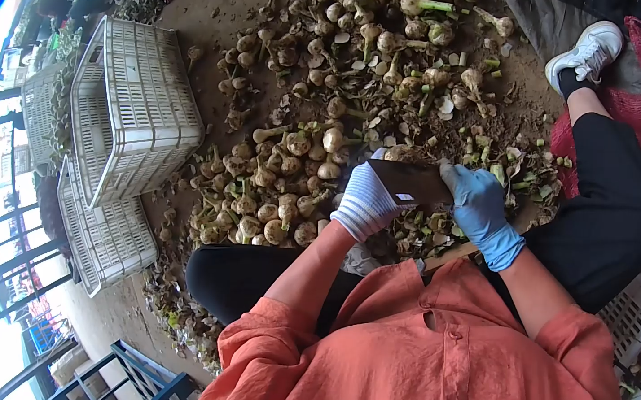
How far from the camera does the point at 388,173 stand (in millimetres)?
272

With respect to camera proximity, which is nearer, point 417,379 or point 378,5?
point 417,379

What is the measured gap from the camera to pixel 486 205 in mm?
282

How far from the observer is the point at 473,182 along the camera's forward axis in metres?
0.286

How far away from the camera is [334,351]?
247 mm

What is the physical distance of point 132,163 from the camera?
0.696m

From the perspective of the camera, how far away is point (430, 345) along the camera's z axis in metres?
0.218

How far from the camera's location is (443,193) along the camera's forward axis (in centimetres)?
30.1

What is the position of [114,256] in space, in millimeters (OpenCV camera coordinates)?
(-894, 202, 919)

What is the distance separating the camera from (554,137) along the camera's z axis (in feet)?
1.442

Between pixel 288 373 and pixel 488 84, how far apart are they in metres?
0.668

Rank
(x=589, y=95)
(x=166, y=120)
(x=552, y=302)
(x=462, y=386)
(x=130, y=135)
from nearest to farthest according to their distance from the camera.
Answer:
(x=462, y=386) < (x=552, y=302) < (x=589, y=95) < (x=130, y=135) < (x=166, y=120)

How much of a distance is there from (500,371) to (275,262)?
1.266ft

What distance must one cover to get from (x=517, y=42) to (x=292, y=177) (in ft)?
2.221

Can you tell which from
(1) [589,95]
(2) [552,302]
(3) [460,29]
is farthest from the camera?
(3) [460,29]

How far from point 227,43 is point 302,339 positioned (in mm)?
901

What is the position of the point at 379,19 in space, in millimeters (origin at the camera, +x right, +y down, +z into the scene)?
(126, -454, 571)

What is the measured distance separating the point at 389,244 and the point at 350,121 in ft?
1.065

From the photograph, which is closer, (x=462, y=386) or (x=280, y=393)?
(x=462, y=386)

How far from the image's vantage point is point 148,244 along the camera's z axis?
1104 mm

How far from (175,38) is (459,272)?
47.36 inches

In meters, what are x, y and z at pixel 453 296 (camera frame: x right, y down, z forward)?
(0.169, 0.123, 0.310)

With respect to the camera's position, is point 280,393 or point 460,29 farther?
point 460,29
